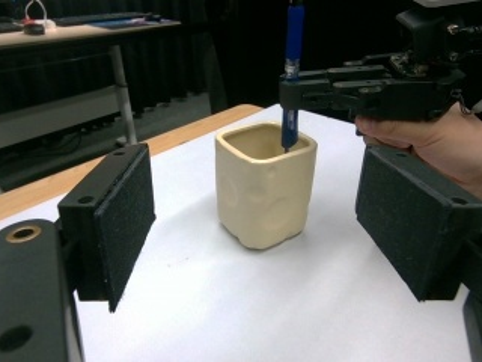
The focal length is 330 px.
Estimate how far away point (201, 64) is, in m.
2.57
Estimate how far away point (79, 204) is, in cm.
7.3
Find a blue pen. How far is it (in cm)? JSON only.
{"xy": [289, 73], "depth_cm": 27.3}
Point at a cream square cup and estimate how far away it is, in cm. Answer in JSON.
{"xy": [262, 175], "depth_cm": 28.7}
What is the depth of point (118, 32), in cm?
119.3
